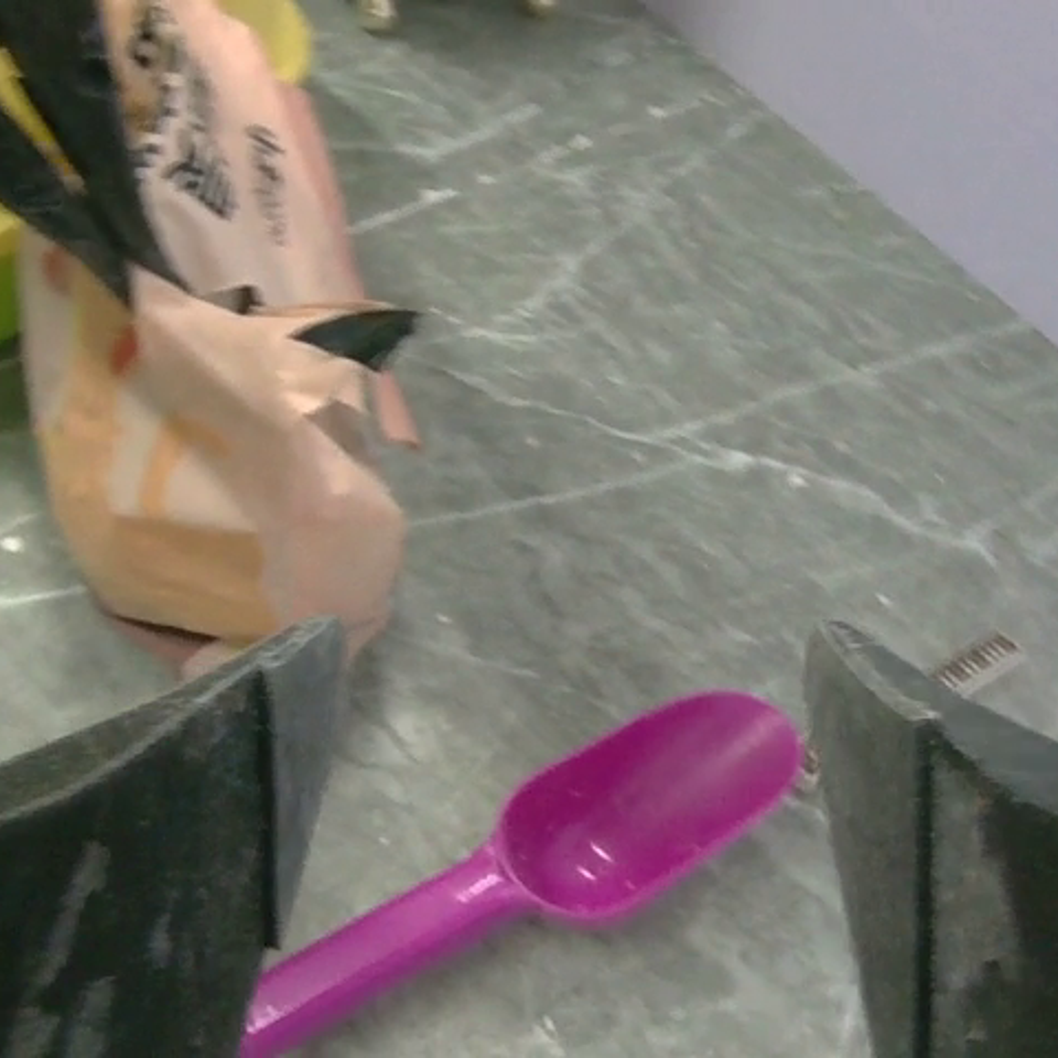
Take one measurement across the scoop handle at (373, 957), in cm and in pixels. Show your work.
Physical span ≈ 2.3 cm
Endpoints: (353, 922), (389, 985)
Span in the image = √((389 − 353)² + (985 − 922)²) = 73 px
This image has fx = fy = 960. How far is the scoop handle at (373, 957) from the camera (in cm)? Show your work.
Distance from the camera = focal length × physical span / span in the image = 960 × 2.3 / 73 = 30.2 cm
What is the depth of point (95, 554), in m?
0.290
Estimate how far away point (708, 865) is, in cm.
38.2
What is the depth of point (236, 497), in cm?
25.7
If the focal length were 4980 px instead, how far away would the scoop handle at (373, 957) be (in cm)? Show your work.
Distance from the camera = focal length × physical span / span in the image = 4980 × 2.3 / 73 = 156.9 cm
